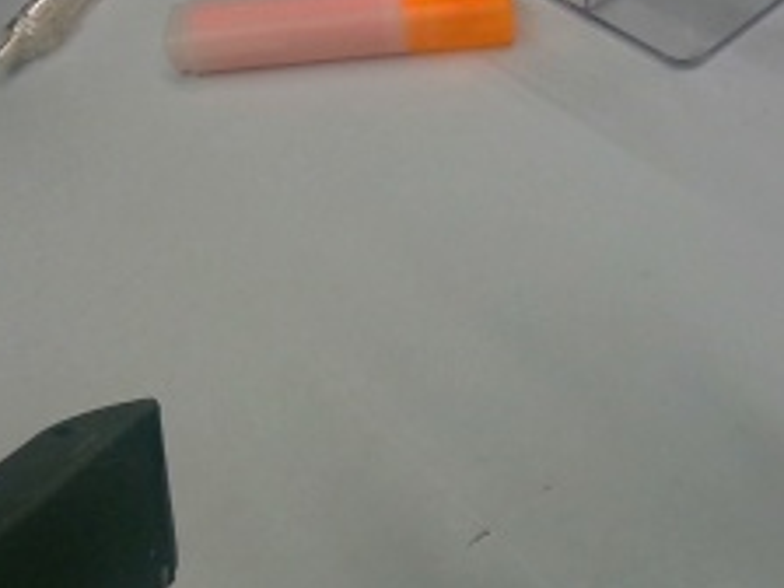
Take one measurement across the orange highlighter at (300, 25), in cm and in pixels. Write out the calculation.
Real span ~ 11.4 cm
Opposite edges: (165, 40), (510, 2)
Span in pixels = sqrt((510 - 165)**2 + (40 - 2)**2) = 347 px
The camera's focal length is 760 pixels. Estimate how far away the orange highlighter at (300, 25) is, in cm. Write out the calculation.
Distance = focal length * real span / span in pixels = 760 * 11.4 / 347 = 25.0 cm
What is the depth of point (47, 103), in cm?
25.9
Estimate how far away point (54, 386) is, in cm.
19.9
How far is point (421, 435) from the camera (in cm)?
18.2
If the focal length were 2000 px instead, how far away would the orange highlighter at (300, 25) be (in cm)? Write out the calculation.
Distance = focal length * real span / span in pixels = 2000 * 11.4 / 347 = 65.7 cm
